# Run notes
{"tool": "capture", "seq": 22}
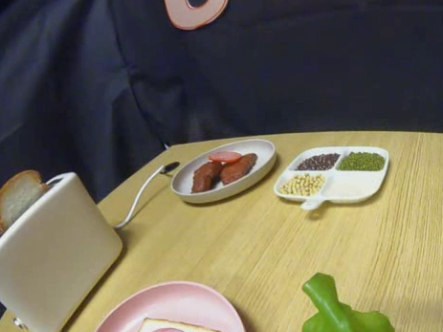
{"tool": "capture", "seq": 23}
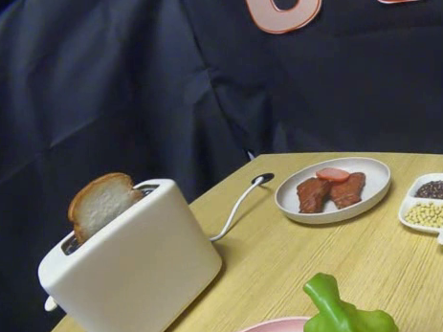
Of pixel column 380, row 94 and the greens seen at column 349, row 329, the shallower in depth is the greens seen at column 349, row 329.
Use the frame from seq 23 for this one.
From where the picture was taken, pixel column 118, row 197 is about 36.9 centimeters away.
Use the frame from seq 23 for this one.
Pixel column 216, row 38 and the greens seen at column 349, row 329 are 119.1 centimeters apart.
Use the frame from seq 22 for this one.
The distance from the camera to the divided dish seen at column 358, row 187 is 38.5 centimeters.
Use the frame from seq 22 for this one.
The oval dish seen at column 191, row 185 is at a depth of 60.9 centimeters.
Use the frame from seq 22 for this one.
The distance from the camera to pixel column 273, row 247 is 36.1 centimeters.
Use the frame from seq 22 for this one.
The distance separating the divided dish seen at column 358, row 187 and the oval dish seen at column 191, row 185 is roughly 32.7 centimeters.
